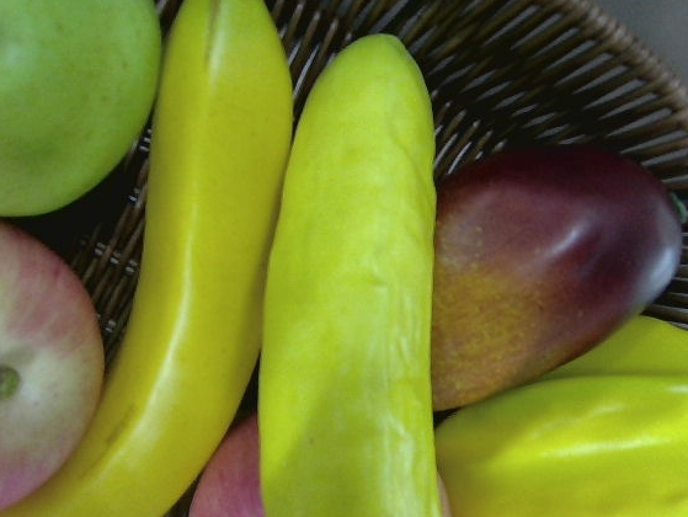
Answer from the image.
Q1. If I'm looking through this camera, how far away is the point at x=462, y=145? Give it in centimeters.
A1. Approximately 19.8 centimeters.

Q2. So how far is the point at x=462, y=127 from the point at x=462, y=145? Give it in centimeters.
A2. 0.6 centimeters or so.

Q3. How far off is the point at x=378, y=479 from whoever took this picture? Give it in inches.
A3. Somewhere near 4.6 inches.

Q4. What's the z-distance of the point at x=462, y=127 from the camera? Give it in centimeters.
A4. The camera is 19.6 centimeters from the point at x=462, y=127.

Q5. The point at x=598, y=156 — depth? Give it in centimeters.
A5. I'd estimate 15.8 centimeters.

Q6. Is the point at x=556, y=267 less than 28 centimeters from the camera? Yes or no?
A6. yes

